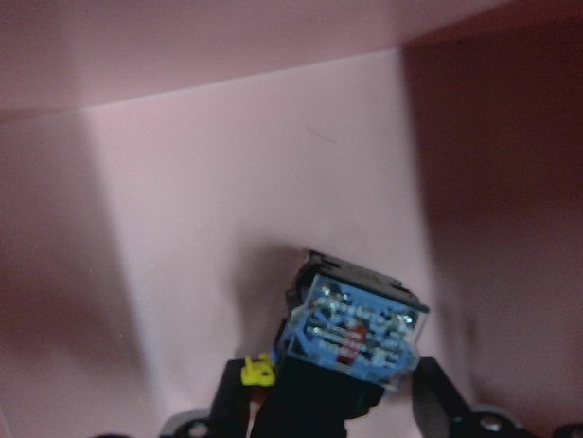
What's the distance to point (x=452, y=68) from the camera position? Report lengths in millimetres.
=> 134 millimetres
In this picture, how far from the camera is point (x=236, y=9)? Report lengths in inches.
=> 3.6 inches
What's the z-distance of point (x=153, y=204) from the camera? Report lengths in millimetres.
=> 140 millimetres
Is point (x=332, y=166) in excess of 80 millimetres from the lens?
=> yes
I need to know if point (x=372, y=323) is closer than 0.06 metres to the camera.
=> no
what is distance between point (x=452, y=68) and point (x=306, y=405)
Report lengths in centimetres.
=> 10.8 centimetres
